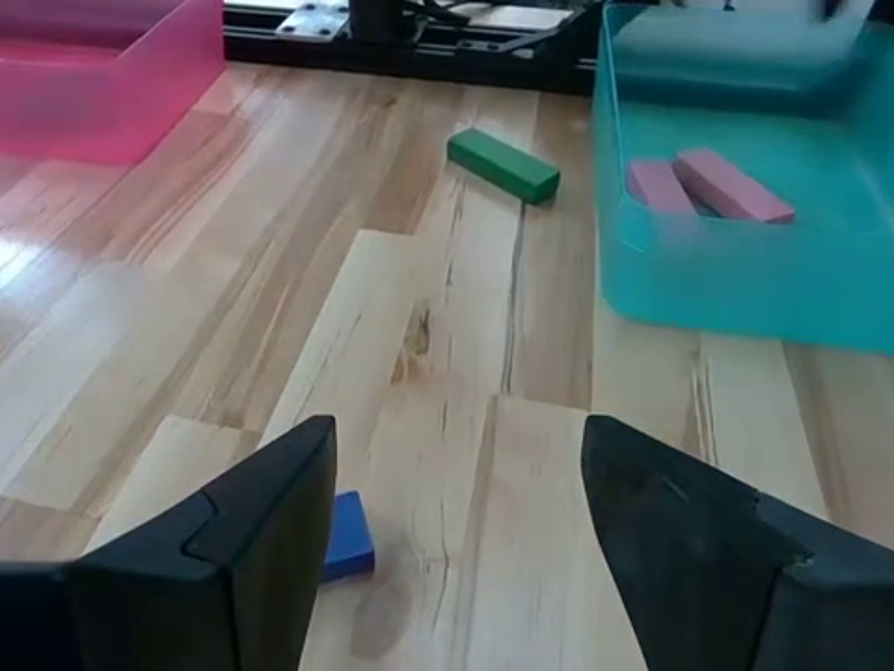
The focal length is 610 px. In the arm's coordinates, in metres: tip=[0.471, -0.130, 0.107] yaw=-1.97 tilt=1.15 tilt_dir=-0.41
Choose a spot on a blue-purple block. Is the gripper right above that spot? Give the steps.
Blue-purple block: at (347, 537)
Going straight down, the gripper lands at: (439, 665)
Error right in the picture ≈ -0.032 m
Error up in the picture ≈ 0.037 m
Picture right, in the arm's axes = (cos(yaw), sin(yaw)) = (cos(-1.97), sin(-1.97)) = (-0.389, -0.921)
Picture up, in the arm's axes = (-sin(yaw), cos(yaw)) = (0.921, -0.389)
Move = error right * picture right + error up * picture up = -0.032 * (-0.389, -0.921) + 0.037 * (0.921, -0.389) = (0.047, 0.015) m
New position = tip + move = (0.471, -0.130) + (0.047, 0.015) = (0.518, -0.115) m
Distance to move = sqrt(0.047^2 + 0.015^2) = 0.049 m
Lined up (within 0.02 m)? 0.049 >= 0.02, so no
